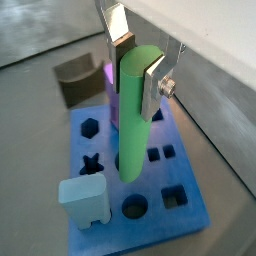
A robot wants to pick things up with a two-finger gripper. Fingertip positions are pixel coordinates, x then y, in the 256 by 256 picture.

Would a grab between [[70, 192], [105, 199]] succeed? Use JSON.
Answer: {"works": false, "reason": "too_narrow"}

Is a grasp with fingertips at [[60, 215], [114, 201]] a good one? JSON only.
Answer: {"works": true}

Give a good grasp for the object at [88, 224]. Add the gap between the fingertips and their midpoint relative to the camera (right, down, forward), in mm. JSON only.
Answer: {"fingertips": [[86, 236], [87, 168]], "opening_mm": 66, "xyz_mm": [-48, 67, 198]}

